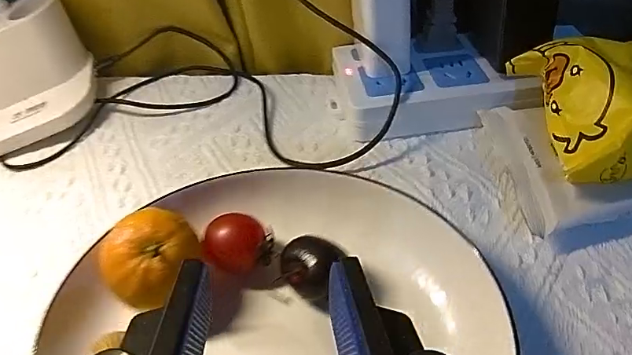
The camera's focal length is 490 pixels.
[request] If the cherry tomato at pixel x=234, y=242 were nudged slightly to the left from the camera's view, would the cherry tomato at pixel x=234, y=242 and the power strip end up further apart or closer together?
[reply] Further apart
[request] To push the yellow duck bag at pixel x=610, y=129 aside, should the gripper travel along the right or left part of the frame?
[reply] Right
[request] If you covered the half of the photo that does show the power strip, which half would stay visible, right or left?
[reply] Left
